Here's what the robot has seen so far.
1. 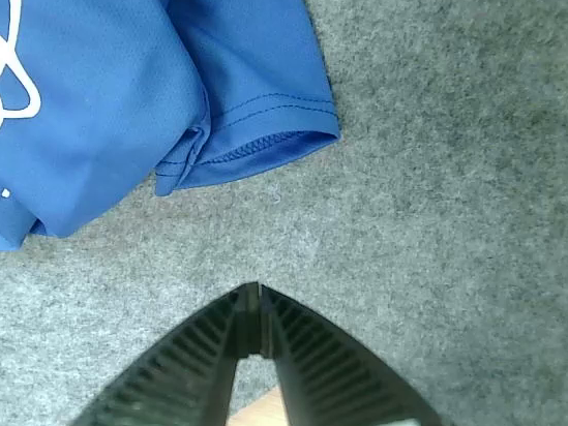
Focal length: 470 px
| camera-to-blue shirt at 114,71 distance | 0.168 m |
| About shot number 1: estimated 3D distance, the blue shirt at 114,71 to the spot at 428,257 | 0.160 m |
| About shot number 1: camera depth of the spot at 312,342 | 0.101 m |
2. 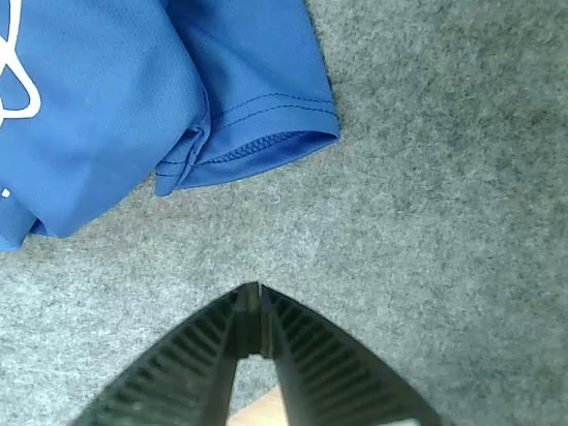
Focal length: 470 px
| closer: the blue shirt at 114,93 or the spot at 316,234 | The blue shirt at 114,93 |
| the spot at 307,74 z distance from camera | 0.201 m |
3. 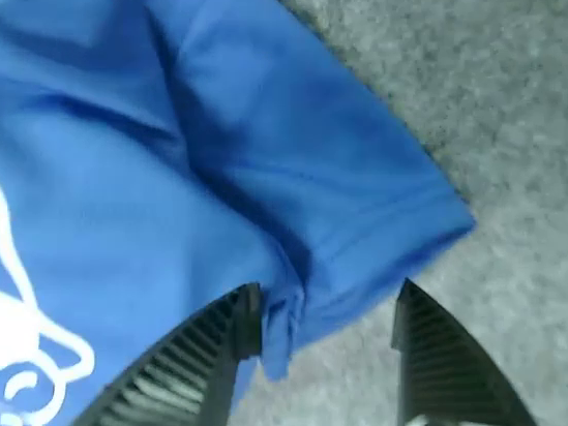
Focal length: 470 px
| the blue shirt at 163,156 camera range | 0.131 m |
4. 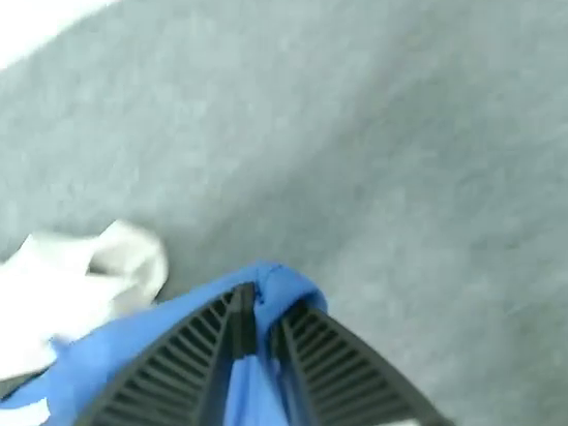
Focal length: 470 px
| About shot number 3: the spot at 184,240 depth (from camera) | 0.124 m |
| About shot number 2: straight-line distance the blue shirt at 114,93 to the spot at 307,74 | 0.080 m |
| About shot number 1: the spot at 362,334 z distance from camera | 0.232 m |
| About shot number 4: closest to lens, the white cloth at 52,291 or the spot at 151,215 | The white cloth at 52,291 |
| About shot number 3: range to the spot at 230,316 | 0.116 m |
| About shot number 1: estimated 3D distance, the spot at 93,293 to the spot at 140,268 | 0.029 m |
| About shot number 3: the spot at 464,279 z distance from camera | 0.154 m |
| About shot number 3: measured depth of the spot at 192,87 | 0.149 m |
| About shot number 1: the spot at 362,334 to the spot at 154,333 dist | 0.106 m |
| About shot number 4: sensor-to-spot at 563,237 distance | 0.270 m |
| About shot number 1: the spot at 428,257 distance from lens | 0.225 m |
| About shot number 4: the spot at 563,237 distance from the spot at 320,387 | 0.237 m |
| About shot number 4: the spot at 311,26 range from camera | 0.326 m |
